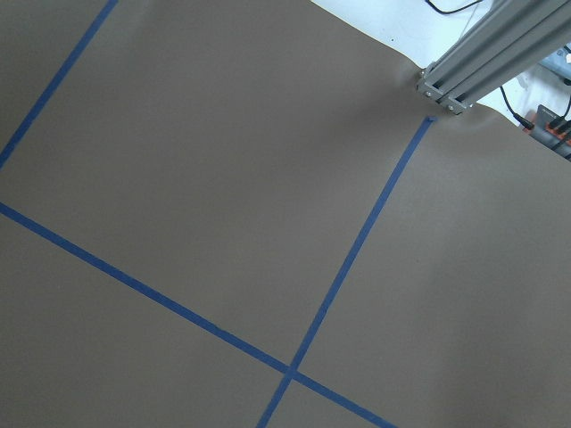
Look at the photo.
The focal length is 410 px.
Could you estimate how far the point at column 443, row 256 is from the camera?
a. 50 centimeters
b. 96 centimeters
a
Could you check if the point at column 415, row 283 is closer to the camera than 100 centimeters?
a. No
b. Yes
b
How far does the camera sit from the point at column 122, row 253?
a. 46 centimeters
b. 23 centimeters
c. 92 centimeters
a
